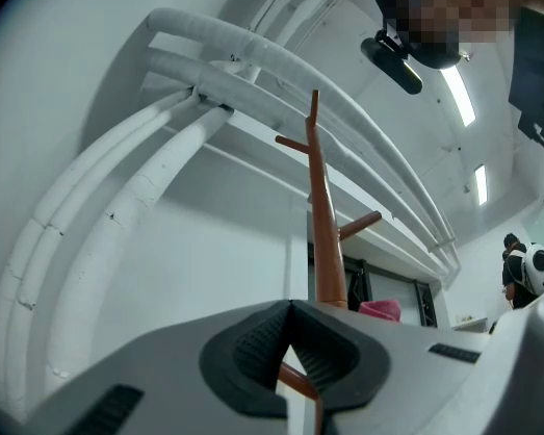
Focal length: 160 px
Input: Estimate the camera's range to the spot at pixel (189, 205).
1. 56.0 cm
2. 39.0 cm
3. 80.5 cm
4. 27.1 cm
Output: 1. 56.0 cm
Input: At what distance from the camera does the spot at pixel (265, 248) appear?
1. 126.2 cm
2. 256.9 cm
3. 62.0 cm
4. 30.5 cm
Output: 3. 62.0 cm
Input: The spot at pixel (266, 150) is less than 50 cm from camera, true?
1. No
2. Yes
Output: 1. No
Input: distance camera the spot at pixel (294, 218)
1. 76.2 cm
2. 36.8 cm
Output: 1. 76.2 cm
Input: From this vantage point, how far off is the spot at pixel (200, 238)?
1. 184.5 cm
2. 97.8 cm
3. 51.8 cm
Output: 3. 51.8 cm
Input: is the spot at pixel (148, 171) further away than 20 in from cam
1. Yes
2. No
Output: 2. No
